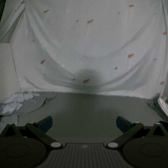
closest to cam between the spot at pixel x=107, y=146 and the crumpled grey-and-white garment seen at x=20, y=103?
The spot at pixel x=107, y=146.
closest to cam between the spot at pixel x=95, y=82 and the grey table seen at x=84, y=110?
The grey table seen at x=84, y=110.
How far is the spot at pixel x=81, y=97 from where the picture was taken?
85.3 cm.
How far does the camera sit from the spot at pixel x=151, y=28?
66.2 cm.
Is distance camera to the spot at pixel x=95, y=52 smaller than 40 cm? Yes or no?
No.
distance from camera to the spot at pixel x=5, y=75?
66.8 cm.
